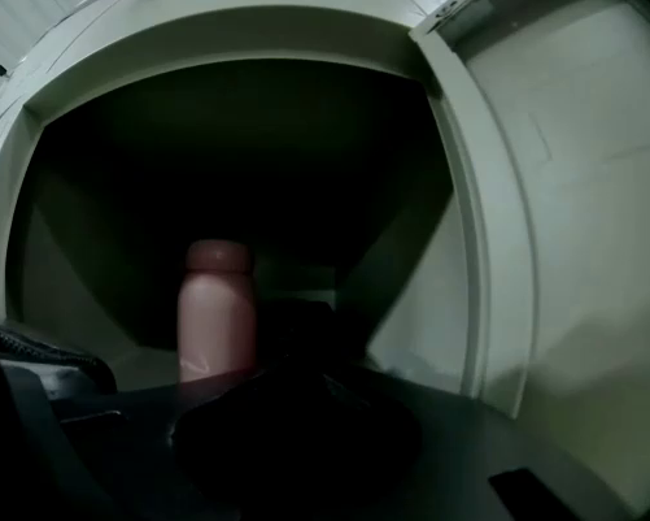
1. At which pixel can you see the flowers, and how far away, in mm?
Not found.
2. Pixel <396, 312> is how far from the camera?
186 mm.
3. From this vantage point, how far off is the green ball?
No green ball in this image.
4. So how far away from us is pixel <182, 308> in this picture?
134 mm.
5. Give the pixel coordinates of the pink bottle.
<217, 309>
